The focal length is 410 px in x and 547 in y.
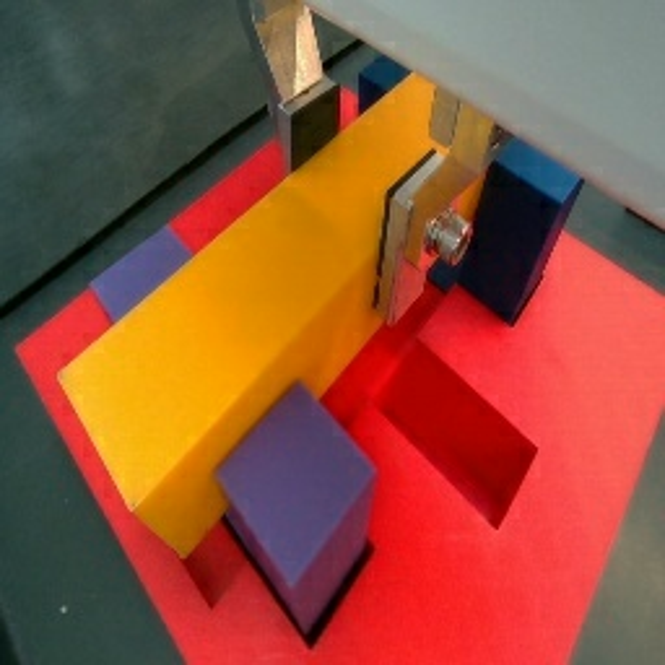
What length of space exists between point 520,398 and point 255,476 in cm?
12.5

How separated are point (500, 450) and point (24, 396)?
0.266m

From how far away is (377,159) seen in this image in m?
0.138

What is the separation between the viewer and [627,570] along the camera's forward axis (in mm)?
193

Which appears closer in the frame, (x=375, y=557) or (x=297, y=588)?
(x=297, y=588)

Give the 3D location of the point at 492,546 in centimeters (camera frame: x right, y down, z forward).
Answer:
(6.2, 5.8, 14.8)

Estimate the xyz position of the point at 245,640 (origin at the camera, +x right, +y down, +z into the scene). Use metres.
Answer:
(-0.026, 0.077, 0.135)

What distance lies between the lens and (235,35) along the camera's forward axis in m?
0.343

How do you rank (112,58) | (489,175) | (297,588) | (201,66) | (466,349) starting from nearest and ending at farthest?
(297,588) < (489,175) < (466,349) < (112,58) < (201,66)

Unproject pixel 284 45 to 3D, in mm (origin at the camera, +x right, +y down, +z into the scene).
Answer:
(-12, -64, 120)

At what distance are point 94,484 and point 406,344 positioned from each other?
0.143 m

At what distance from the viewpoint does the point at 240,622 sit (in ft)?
0.451

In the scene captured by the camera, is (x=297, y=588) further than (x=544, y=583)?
No

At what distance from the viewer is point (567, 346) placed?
7.33 inches

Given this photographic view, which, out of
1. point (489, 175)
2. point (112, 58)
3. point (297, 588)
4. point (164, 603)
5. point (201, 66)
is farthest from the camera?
point (201, 66)

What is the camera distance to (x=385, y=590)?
0.142 m

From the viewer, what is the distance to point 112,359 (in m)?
0.101

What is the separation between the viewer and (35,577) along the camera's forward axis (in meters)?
0.196

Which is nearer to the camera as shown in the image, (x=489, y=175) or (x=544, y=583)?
(x=544, y=583)

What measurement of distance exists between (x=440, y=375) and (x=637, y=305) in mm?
102

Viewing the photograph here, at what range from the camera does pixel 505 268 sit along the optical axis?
179mm

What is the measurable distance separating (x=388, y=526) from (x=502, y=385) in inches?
2.78

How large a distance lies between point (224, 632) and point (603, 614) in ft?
0.559
